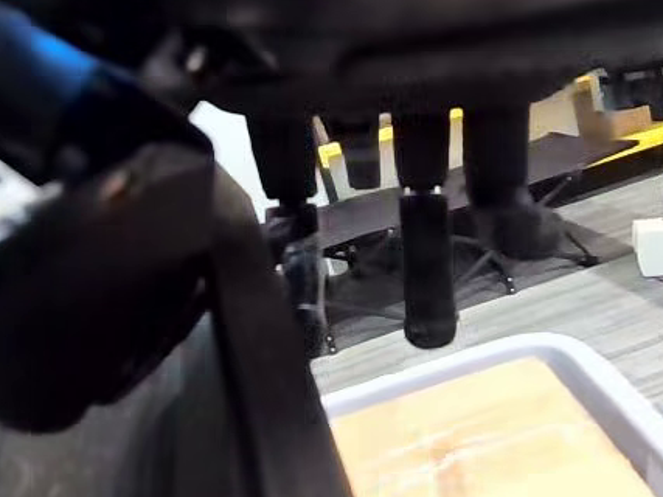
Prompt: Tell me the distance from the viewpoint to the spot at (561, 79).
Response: 6.5 centimetres

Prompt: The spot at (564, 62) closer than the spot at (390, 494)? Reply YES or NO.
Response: YES

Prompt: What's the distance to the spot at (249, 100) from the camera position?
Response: 6.7 centimetres

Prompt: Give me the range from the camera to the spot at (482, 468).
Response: 28.3 centimetres

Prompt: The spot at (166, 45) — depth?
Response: 5.5 centimetres

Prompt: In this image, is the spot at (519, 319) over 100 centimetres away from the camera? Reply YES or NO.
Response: YES

